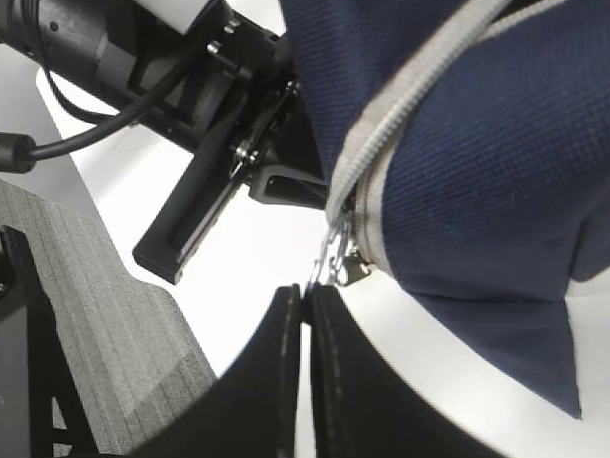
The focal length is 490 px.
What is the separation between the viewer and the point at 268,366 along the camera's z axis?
0.270 feet

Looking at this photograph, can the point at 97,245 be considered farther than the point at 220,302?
Yes

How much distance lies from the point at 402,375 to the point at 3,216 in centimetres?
216.2

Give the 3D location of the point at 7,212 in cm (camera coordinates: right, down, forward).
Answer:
(-120.3, -6.8, 201.5)

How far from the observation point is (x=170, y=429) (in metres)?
0.066

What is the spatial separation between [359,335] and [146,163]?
0.432m

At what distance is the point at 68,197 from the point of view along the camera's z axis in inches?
32.32

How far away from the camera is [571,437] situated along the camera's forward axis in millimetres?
235

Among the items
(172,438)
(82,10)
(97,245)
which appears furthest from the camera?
(97,245)

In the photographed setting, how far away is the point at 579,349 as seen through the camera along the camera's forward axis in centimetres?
24.7

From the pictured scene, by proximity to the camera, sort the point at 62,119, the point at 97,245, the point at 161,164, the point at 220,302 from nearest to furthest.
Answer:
the point at 220,302, the point at 161,164, the point at 62,119, the point at 97,245

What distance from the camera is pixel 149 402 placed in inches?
50.13

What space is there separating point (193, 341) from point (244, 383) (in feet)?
4.147

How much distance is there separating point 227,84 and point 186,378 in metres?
1.170

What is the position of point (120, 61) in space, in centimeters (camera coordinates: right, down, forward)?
(-7.1, -6.5, 18.9)

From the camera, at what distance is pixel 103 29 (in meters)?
0.185

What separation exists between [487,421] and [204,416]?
0.226 m

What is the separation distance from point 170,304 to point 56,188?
0.638 m

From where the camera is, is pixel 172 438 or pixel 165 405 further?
pixel 165 405

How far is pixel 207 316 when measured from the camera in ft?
1.209

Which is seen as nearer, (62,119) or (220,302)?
(220,302)

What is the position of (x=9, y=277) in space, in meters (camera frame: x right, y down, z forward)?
(-0.285, 0.047, 0.482)

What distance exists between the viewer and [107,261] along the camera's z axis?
62.50 inches
